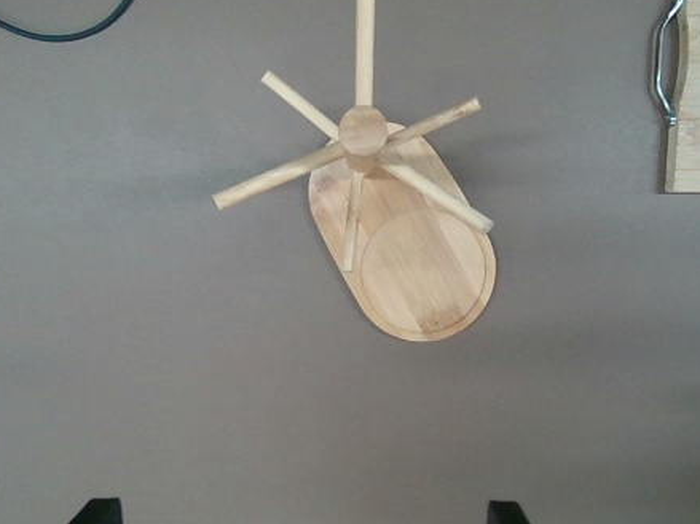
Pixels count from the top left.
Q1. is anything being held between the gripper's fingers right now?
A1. no, nothing

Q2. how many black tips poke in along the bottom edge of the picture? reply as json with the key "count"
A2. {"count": 2}

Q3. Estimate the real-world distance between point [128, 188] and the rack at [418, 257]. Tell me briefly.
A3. A straight line from point [128, 188] to the rack at [418, 257] would be 28.6 cm long.

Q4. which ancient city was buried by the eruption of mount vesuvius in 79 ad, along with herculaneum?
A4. the roman city of pompeii was buried by the eruption.

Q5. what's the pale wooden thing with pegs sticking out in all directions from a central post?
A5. it looks like a wooden mug tree, a stand for hanging cups.

